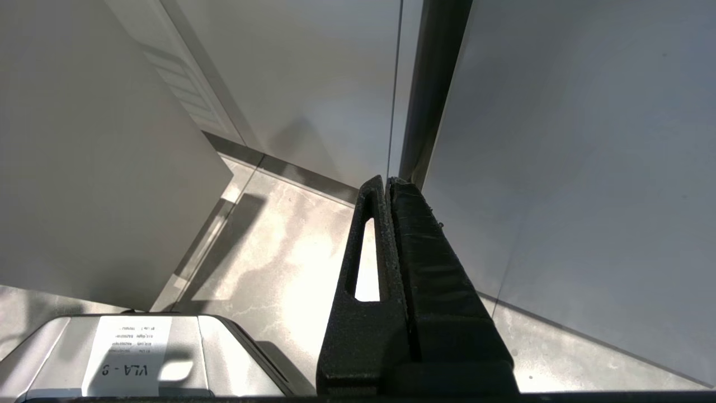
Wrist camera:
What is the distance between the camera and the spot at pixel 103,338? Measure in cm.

47.2 centimetres

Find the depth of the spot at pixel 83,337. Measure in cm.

47.5 centimetres

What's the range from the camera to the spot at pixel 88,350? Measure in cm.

46.8 centimetres

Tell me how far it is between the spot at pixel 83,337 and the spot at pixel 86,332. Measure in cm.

0.7 centimetres

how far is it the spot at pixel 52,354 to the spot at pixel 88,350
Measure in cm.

5.2 centimetres

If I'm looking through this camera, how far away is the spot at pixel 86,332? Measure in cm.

47.7 centimetres

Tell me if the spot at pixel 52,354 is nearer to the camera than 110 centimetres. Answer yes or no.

yes

